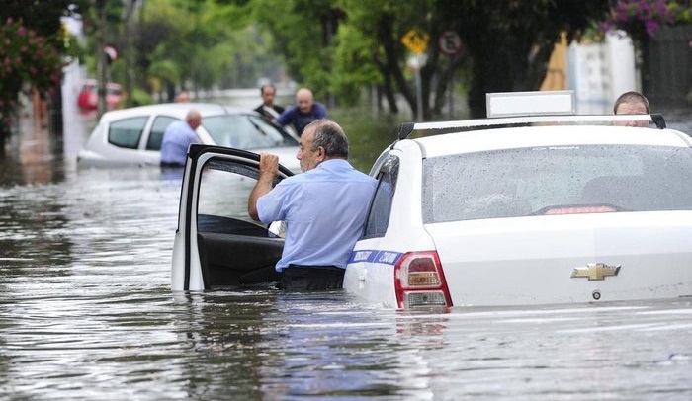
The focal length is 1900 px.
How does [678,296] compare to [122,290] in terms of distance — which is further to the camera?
[122,290]

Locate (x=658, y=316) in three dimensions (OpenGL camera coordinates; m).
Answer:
(1.32, -0.49, -8.06)

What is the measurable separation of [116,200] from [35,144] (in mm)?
22878

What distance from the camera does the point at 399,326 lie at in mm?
8383

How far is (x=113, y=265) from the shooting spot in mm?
14266

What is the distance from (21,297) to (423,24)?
3483cm

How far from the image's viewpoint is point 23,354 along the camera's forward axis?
886cm

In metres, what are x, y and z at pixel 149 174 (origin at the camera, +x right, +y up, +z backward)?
(-2.64, 0.35, -25.62)

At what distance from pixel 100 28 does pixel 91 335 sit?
114ft

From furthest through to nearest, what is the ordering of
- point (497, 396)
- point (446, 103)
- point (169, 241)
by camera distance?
point (446, 103)
point (169, 241)
point (497, 396)

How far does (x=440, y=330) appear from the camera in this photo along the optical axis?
27.0 feet

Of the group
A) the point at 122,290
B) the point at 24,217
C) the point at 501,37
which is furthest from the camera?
the point at 501,37

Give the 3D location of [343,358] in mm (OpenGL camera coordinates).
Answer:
(-10, -668, -8070)

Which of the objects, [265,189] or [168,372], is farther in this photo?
[265,189]

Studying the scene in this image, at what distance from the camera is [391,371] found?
7.61 m

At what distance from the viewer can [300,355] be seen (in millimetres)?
8234

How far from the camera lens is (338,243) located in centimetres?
977

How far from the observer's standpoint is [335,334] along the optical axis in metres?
8.71

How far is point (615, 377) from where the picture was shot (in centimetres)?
716

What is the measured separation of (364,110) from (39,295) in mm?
58370

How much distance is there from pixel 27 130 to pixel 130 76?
356 centimetres

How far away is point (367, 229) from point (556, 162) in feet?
4.41

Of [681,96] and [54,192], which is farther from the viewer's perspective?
[681,96]
